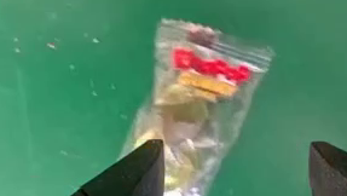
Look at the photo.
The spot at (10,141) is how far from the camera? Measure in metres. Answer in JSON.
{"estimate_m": 0.140}
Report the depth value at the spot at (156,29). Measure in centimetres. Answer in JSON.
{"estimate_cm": 13.2}
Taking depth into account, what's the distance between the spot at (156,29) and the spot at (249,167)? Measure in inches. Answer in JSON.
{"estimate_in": 2.5}
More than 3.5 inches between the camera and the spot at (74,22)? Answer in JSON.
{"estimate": true}
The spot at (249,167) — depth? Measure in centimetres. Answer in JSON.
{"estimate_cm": 14.9}
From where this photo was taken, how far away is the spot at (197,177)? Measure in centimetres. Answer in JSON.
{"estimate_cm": 14.8}
